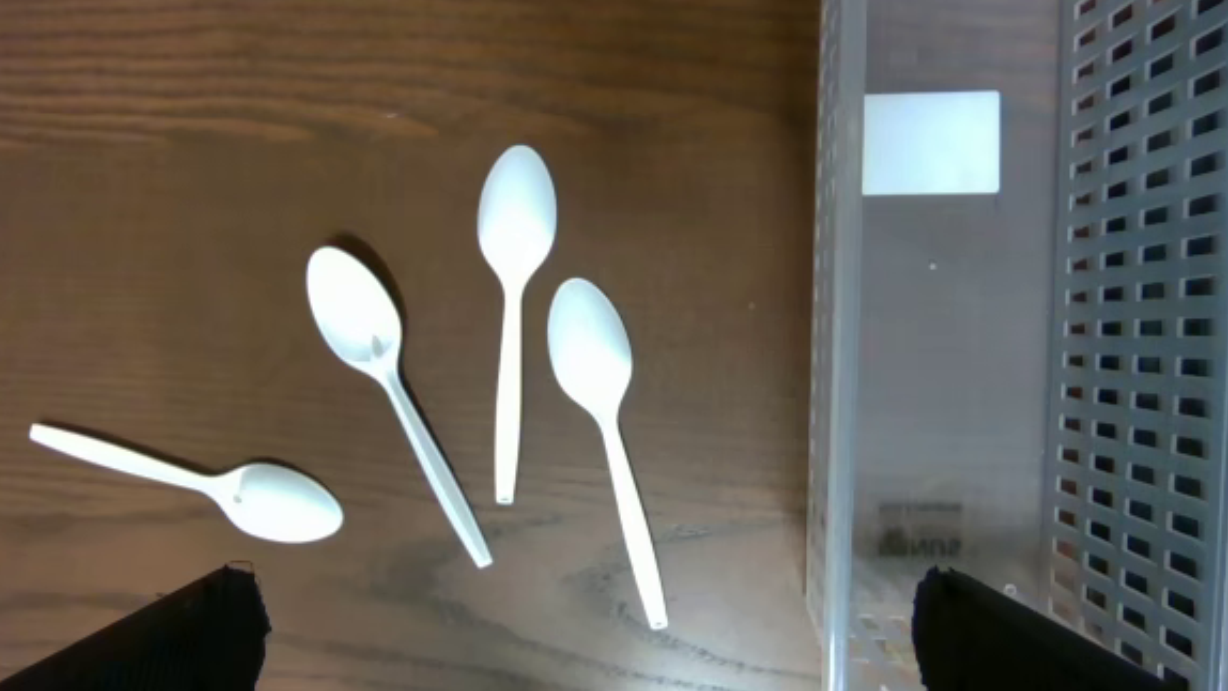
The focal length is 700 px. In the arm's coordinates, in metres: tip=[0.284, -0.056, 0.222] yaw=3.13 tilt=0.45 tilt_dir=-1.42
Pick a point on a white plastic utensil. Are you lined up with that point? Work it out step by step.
White plastic utensil: pixel (349, 298)
Going straight down, the gripper lands at: (615, 429)
Gap right in the picture ≈ -0.125 m
Gap up in the picture ≈ 0.061 m
Picture right, in the arm's axes = (cos(yaw), sin(yaw)) = (cos(3.13), sin(3.13)) = (-1.000, 0.012)
Picture up, in the arm's axes = (-sin(yaw), cos(yaw)) = (-0.012, -1.000)
Move = gap right × picture right + gap up × picture up = -0.125 × (-1.000, 0.012) + 0.061 × (-0.012, -1.000) = (0.124, -0.062) m
Goal = tip + move = (0.284, -0.056) + (0.124, -0.062) = (0.408, -0.118) m
Length of the move = √(0.124² + (-0.062)²) = 0.139 m
Lined up (within 0.02 m)? 0.139 ≥ 0.02, so no
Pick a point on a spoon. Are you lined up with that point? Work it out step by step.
Spoon: pixel (279, 503)
Going straight down, the gripper lands at: (615, 429)
Gap right in the picture ≈ -0.165 m
Gap up in the picture ≈ -0.040 m
Picture right, in the arm's axes = (cos(yaw), sin(yaw)) = (cos(3.13), sin(3.13)) = (-1.000, 0.012)
Picture up, in the arm's axes = (-sin(yaw), cos(yaw)) = (-0.012, -1.000)
Move = gap right × picture right + gap up × picture up = -0.165 × (-1.000, 0.012) + (-0.040) × (-0.012, -1.000) = (0.165, 0.038) m
Goal = tip + move = (0.284, -0.056) + (0.165, 0.038) = (0.449, -0.018) m
Length of the move = √(0.165² + 0.038²) = 0.169 m
Lined up (within 0.02 m)? 0.169 ≥ 0.02, so no
